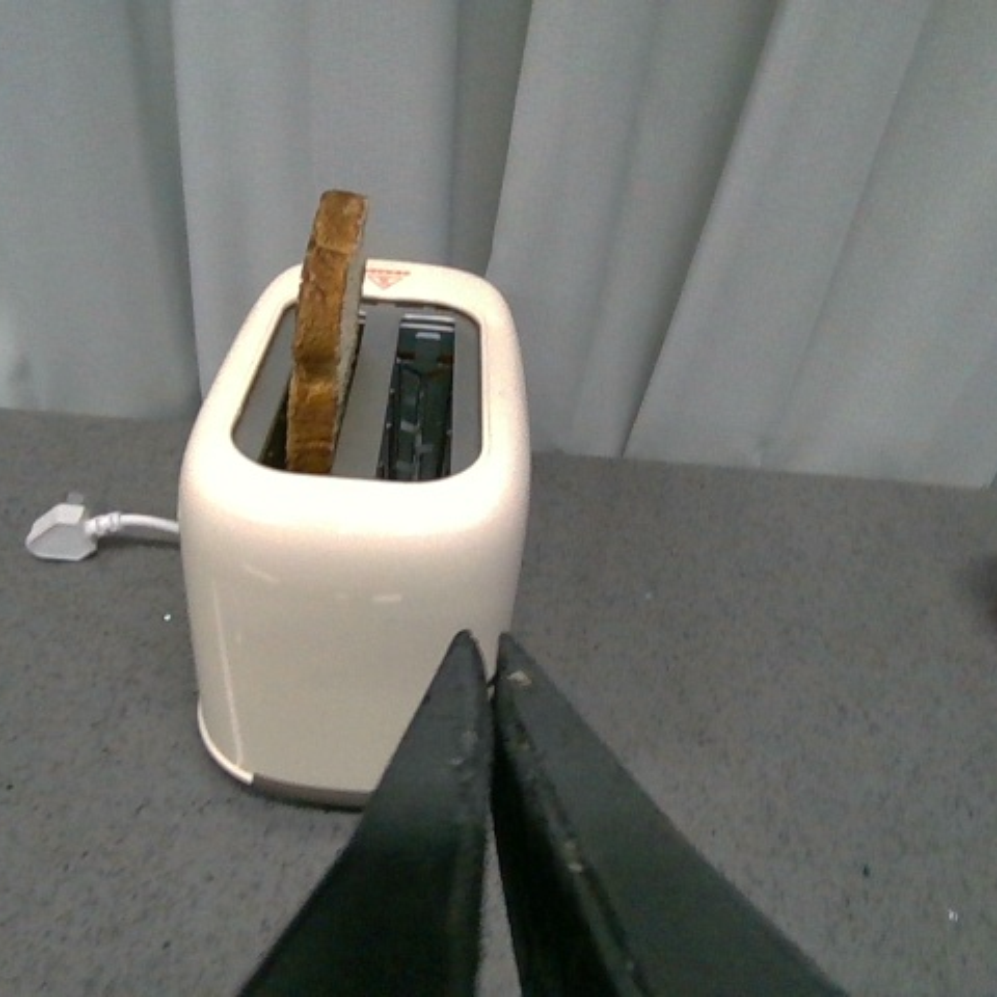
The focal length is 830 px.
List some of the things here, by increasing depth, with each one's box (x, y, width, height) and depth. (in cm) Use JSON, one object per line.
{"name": "brown bread slice", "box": [287, 191, 81, 283], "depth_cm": 25.9}
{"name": "cream toaster", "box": [179, 260, 351, 546], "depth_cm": 28.4}
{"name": "white power plug", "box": [25, 492, 156, 69], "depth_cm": 47.1}

